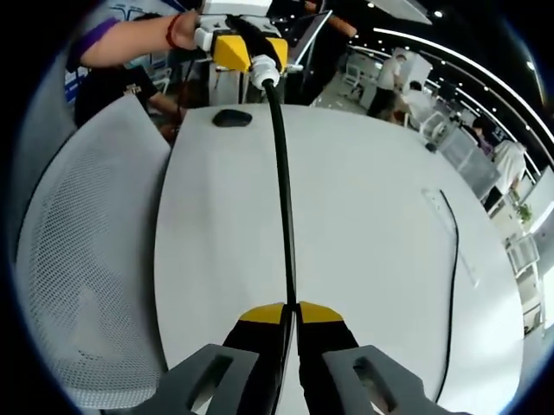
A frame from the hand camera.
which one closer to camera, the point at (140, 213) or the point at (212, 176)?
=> the point at (140, 213)
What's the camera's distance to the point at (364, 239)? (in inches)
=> about 10.2 inches
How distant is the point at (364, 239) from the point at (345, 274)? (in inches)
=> about 2.7 inches
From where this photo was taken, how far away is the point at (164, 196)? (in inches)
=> about 9.6 inches
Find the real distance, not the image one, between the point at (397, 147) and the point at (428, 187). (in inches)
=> about 7.7 inches
